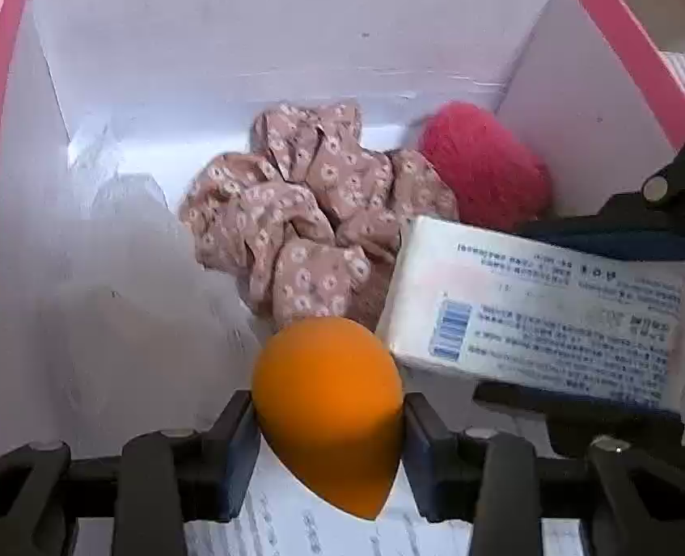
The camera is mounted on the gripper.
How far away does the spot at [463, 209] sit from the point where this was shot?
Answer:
Depth: 223 mm.
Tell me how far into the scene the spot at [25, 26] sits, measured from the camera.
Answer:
It's roughly 153 mm from the lens.
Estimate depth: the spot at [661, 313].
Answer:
142 mm.
